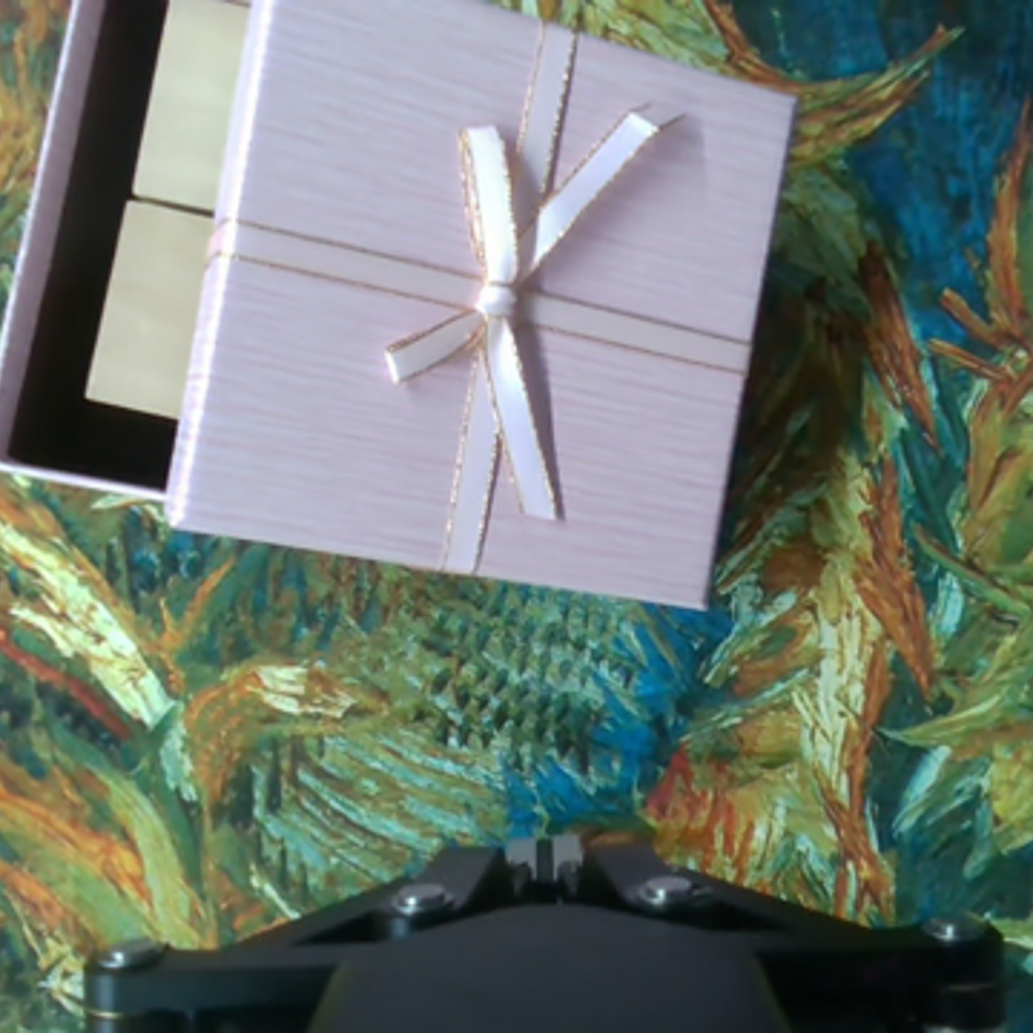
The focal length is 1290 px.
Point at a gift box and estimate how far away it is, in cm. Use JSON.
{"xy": [480, 239], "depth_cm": 34.4}
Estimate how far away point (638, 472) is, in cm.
36.4
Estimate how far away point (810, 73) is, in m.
0.430
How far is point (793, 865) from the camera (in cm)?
42.1
